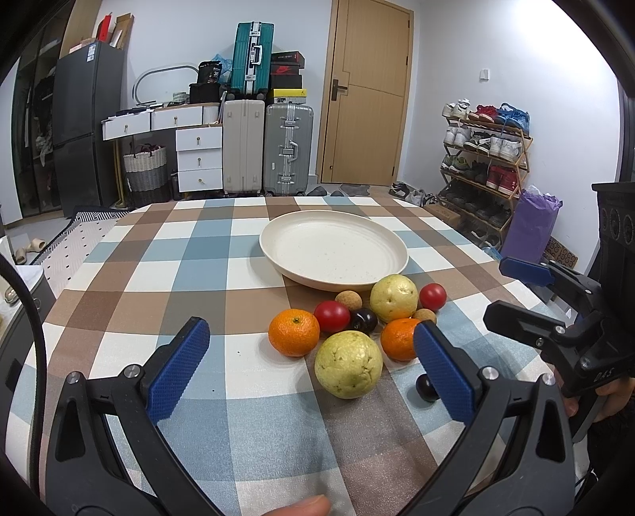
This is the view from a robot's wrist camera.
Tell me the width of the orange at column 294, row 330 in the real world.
about 4.0 cm
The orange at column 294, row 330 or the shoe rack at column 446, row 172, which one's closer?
the orange
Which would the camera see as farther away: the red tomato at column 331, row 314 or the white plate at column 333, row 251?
the white plate
